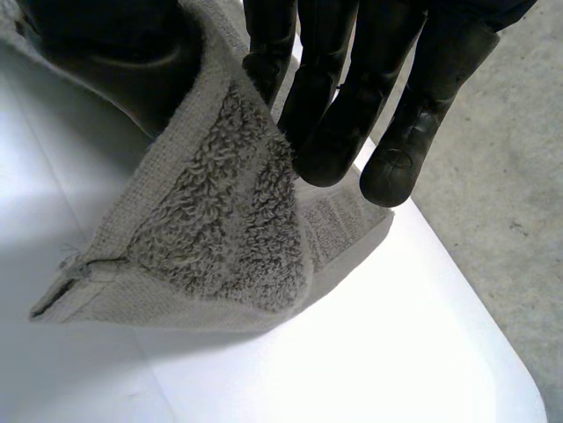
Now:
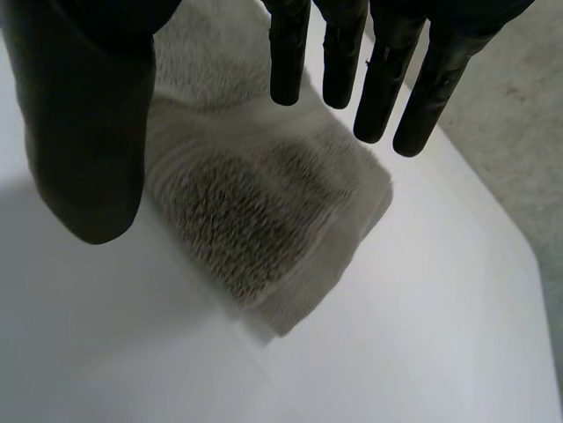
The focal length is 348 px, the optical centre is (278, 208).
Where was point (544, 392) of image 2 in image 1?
out of view
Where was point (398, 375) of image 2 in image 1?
out of view
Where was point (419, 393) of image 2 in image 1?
out of view
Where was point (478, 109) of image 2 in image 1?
[483, 237]
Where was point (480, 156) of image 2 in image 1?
[484, 282]
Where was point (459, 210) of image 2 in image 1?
[465, 347]
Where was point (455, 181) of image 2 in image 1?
[460, 312]
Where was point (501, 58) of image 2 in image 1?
[506, 194]
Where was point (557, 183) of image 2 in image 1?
[561, 322]
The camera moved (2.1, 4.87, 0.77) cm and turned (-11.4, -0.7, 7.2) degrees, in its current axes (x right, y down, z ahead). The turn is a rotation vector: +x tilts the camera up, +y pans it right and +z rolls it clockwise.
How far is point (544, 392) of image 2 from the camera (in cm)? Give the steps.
Same point in image 1: out of view, so can't triangulate
Depth by eye ≈ 31.4 cm
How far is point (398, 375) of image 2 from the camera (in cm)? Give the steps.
Same point in image 1: out of view, so can't triangulate
Depth by eye ≈ 19.0 cm
